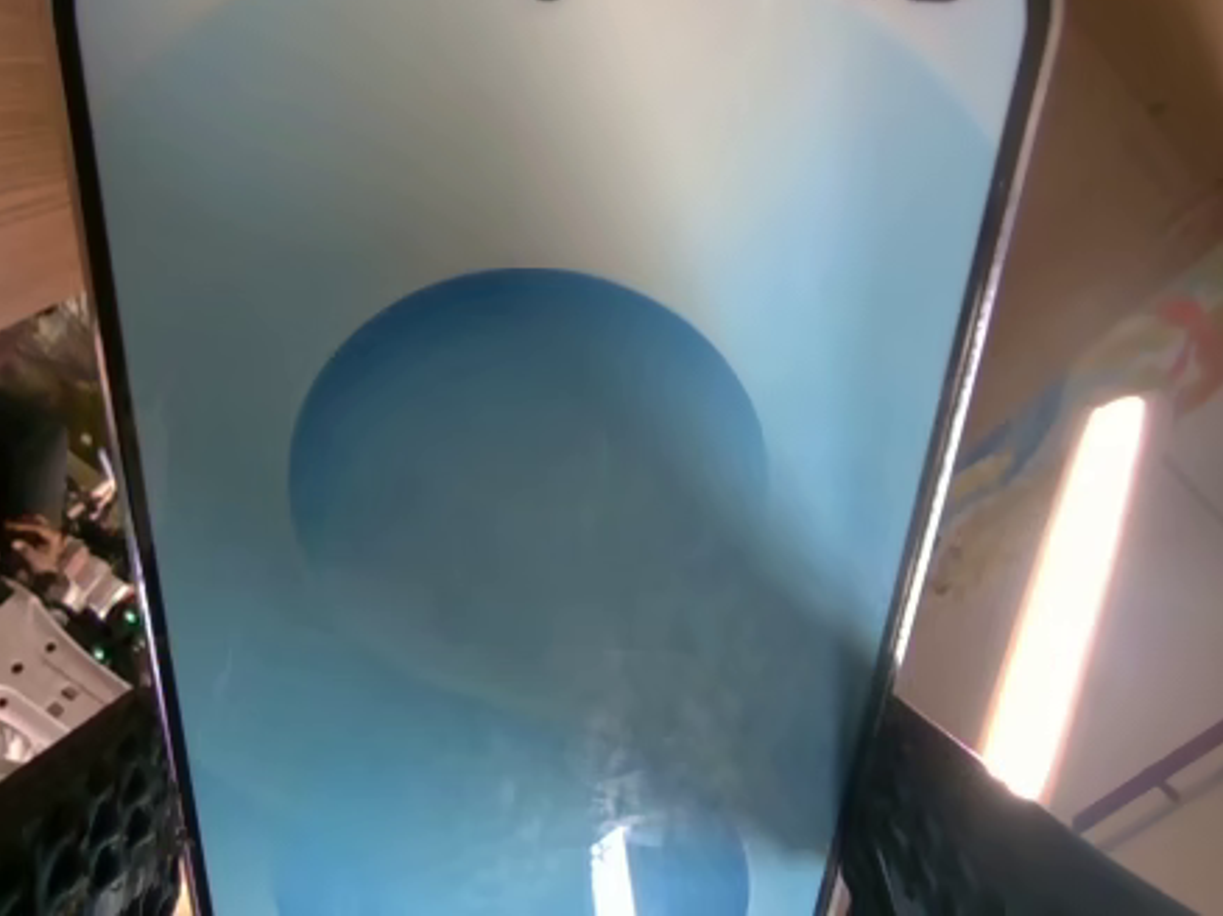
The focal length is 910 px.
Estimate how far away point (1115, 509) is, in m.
1.941
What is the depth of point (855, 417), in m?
0.075
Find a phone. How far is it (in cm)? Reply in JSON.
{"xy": [548, 177], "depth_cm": 6.9}
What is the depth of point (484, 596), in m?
0.082
